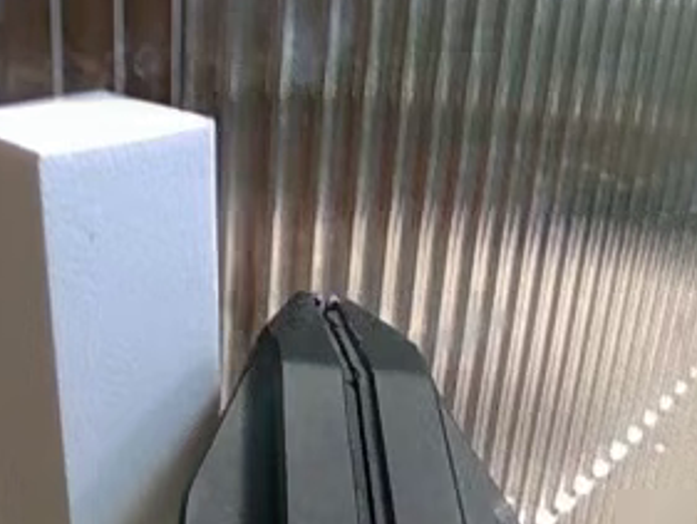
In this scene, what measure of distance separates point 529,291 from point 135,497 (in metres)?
0.103

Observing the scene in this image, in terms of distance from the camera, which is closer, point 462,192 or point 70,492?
point 70,492

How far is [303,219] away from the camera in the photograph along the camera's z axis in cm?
12.2

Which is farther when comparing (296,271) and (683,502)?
(683,502)

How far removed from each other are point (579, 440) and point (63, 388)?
0.487ft

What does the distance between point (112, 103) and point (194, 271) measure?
0.019 meters

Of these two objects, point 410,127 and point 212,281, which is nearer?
point 212,281

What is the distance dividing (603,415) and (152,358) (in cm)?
14.8

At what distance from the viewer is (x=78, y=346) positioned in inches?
3.19

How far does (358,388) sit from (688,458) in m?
0.200

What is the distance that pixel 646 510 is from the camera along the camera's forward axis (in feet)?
0.827

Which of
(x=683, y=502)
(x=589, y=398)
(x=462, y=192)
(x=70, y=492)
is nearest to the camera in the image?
(x=70, y=492)

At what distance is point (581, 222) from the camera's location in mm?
182

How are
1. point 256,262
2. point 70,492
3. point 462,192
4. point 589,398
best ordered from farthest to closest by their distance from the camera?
point 589,398, point 462,192, point 256,262, point 70,492

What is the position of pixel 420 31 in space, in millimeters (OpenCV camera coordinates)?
(10, -32, 134)

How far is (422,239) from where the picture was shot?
14.6 cm

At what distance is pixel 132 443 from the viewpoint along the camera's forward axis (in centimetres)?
8.6

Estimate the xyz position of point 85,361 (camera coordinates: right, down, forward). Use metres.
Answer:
(-0.023, 0.008, 0.082)

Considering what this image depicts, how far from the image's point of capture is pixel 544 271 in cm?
17.7

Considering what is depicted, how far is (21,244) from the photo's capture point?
79mm

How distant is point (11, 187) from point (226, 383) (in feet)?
0.117

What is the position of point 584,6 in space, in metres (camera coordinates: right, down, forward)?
(0.038, -0.041, 0.161)

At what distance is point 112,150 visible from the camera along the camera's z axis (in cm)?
8.0
